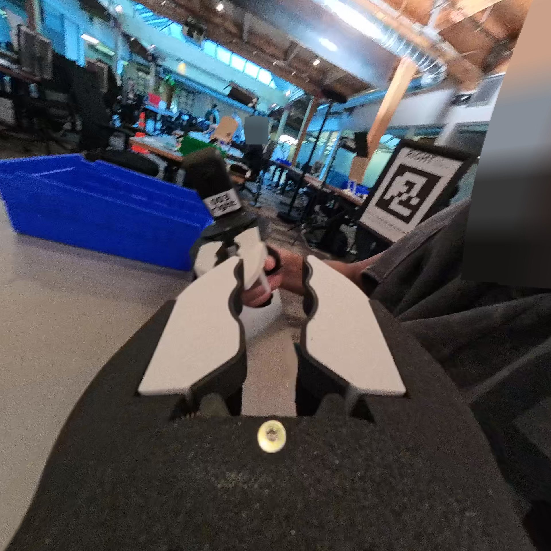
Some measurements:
Which is at less depth: the grey table at pixel [59, 328] or the blue bin at pixel [104, 214]? -> Of the grey table at pixel [59, 328] and the blue bin at pixel [104, 214], nearest the camera position is the grey table.
depth from camera for pixel [446, 115]
In feet, please. -> Measured from the camera, pixel [446, 115] is 13.1 ft away.
How far back from the lens is pixel [86, 93], in feet? -> In this image, the depth of pixel [86, 93] is roughly 5.5 ft.
Quick one: how much further out is pixel [27, 153] than pixel [254, 242], in feet? -> Pixel [27, 153] sits deeper in the scene than pixel [254, 242], by 7.4 ft.
Kindly provide the distance between pixel [254, 242] and the grey table at pixel [59, 328]. In feet, please. -> Measured point to point, pixel [254, 242] and the grey table at pixel [59, 328] are 0.8 ft apart.
Looking at this photo, what's the depth of pixel [312, 252], in feet? -> In this image, the depth of pixel [312, 252] is roughly 10.2 ft.
From this vantage point, how far off is pixel [100, 145], in feet? -> From the viewpoint of this photo, pixel [100, 145] is 5.6 ft away.
Taking 0.18 ft as the threshold, is pixel [244, 355] beyond it from the camera? Yes or no? -> yes
